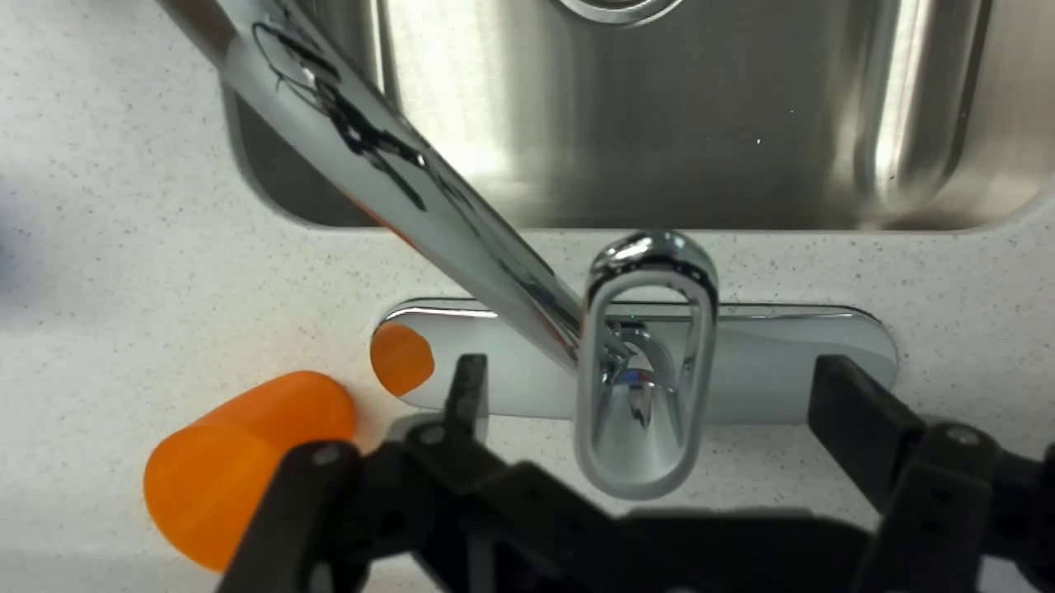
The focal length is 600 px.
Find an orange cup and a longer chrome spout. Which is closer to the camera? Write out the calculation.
Orange cup: pixel (214, 462), depth ≈ 28.6 cm
Longer chrome spout: pixel (261, 39), depth ≈ 13.2 cm
Depths: 13.2 < 28.6
Closer: longer chrome spout
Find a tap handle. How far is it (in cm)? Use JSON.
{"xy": [643, 392], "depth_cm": 21.3}
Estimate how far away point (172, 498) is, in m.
0.265
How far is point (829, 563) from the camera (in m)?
0.086
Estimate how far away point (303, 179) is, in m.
0.332
